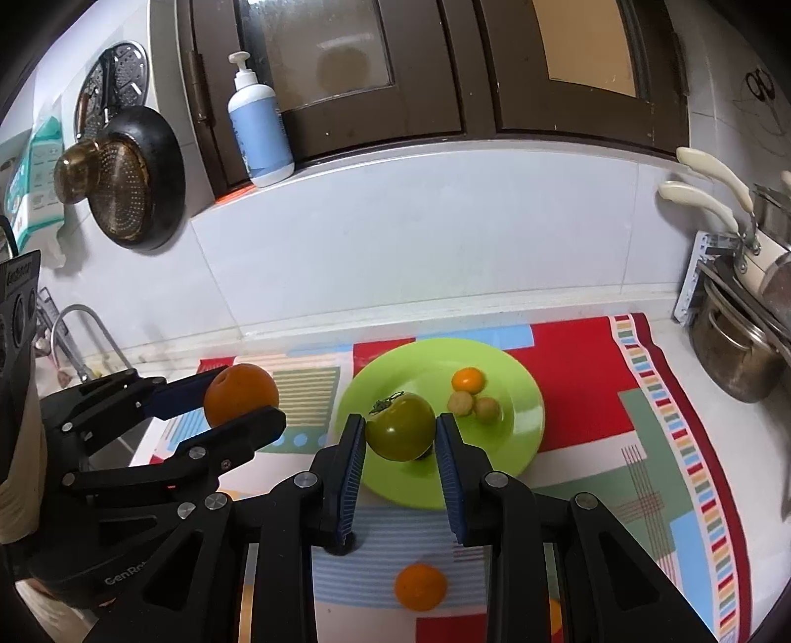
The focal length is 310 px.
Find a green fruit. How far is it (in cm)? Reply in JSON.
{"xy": [399, 425], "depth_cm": 11.0}
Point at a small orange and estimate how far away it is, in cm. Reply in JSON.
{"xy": [240, 389], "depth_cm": 12.5}
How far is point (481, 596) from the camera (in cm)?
17.0
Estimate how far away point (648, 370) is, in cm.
29.7
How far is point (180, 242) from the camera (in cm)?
33.2
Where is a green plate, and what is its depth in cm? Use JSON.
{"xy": [421, 367], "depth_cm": 36.7}
